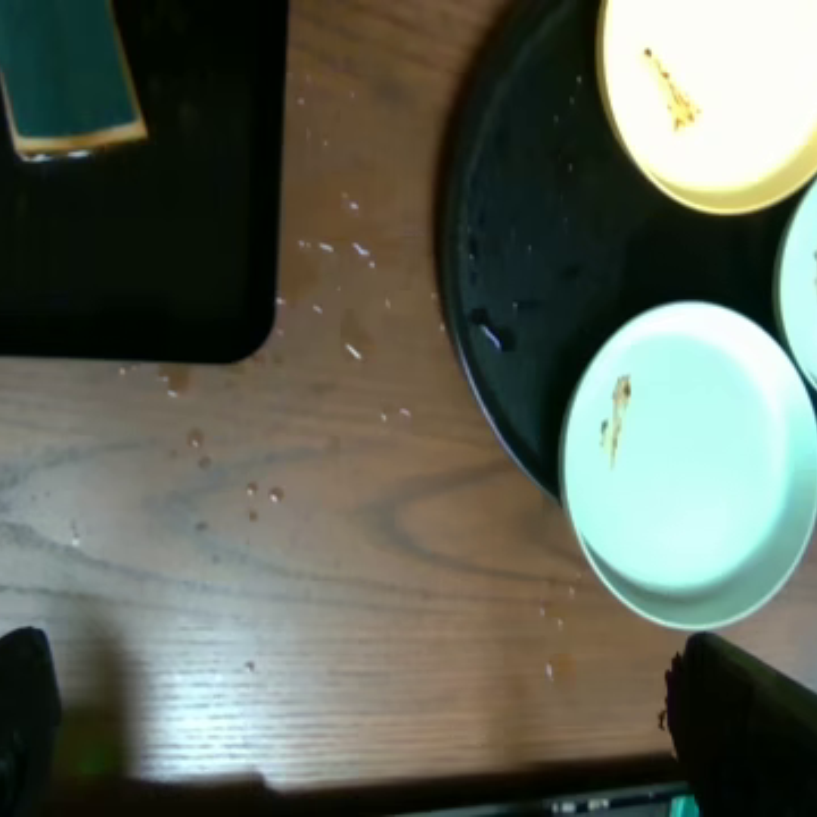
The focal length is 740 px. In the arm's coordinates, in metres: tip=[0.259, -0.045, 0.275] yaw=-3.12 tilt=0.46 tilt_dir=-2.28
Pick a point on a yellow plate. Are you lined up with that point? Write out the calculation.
Yellow plate: pixel (738, 76)
Where the gripper would land: (181, 414)
Offset right in the image ~ 0.313 m
Offset up in the image ~ 0.188 m
Image right, in the arm's axes = (cos(yaw), sin(yaw)) = (cos(-3.12), sin(-3.12)) = (-1.000, -0.022)
Image up, in the arm's axes = (-sin(yaw), cos(yaw)) = (0.022, -1.000)
Move = offset right * image right + offset up * image up = 0.313 * (-1.000, -0.022) + 0.188 * (0.022, -1.000) = (-0.309, -0.195) m
New position = tip + move = (0.259, -0.045) + (-0.309, -0.195) = (-0.050, -0.240) m
Distance to move = sqrt((-0.309)**2 + (-0.195)**2) = 0.365 m
Lined up (within 0.02 m)? 0.365 >= 0.02, so no
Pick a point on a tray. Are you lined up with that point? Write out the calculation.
Tray: pixel (573, 248)
Where the gripper would land: (181, 414)
Offset right in the image ~ 0.212 m
Offset up in the image ~ 0.087 m
Image right, in the arm's axes = (cos(yaw), sin(yaw)) = (cos(-3.12), sin(-3.12)) = (-1.000, -0.022)
Image up, in the arm's axes = (-sin(yaw), cos(yaw)) = (0.022, -1.000)
Move = offset right * image right + offset up * image up = 0.212 * (-1.000, -0.022) + 0.087 * (0.022, -1.000) = (-0.210, -0.092) m
New position = tip + move = (0.259, -0.045) + (-0.210, -0.092) = (0.049, -0.137) m
Distance to move = sqrt((-0.210)**2 + (-0.092)**2) = 0.229 m
Lined up (within 0.02 m)? 0.229 >= 0.02, so no
